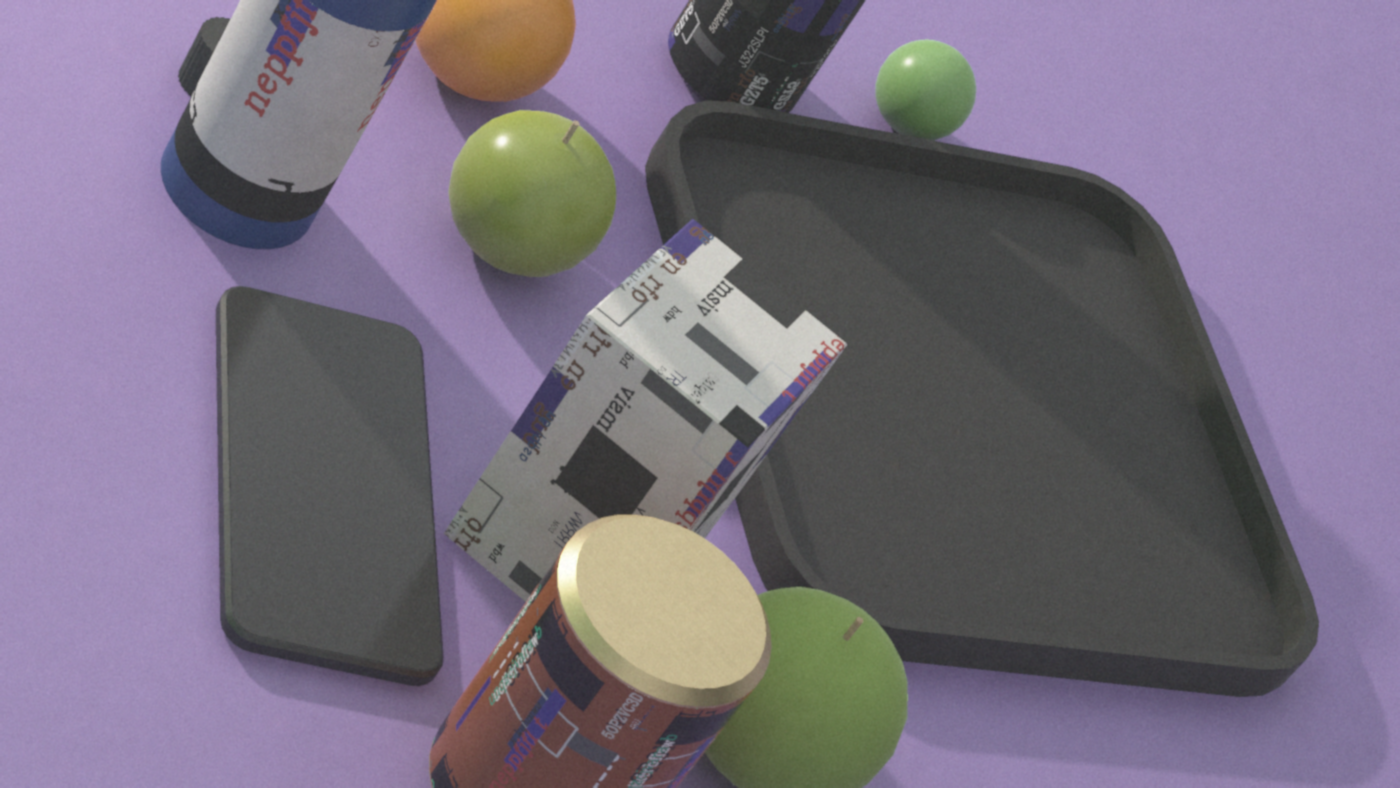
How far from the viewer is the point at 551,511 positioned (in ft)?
3.947

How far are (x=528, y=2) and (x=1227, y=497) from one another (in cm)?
35.2

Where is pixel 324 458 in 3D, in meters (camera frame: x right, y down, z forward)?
(-0.129, 0.022, 1.218)

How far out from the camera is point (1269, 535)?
142.0cm

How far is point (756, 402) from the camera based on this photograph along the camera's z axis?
1.165 metres

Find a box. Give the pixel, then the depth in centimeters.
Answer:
[649,409], 116.2 centimeters

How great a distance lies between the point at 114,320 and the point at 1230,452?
1.570ft

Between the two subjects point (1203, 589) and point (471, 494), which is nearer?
point (471, 494)

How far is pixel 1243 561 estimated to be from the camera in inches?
55.95

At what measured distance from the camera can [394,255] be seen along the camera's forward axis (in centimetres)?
131.4

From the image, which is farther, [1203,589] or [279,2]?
[1203,589]

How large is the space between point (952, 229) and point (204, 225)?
34.9cm

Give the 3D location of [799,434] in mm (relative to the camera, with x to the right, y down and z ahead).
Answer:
(38, 15, 1348)

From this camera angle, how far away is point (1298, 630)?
1.391 meters

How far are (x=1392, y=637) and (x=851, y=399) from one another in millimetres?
251

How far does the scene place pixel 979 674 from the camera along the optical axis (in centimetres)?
131.1

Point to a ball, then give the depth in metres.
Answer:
(925, 89), 1.479 metres

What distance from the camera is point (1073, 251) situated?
1.506 m

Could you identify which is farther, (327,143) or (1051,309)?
(1051,309)
